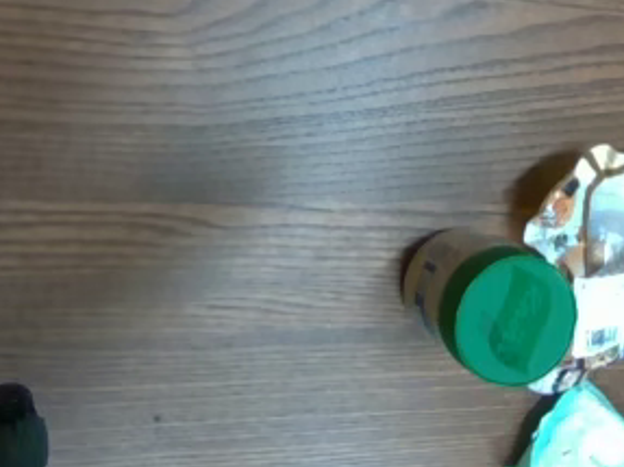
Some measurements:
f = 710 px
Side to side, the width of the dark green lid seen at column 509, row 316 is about 2.6 in.
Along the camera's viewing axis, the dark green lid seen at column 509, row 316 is 13.3 in out.
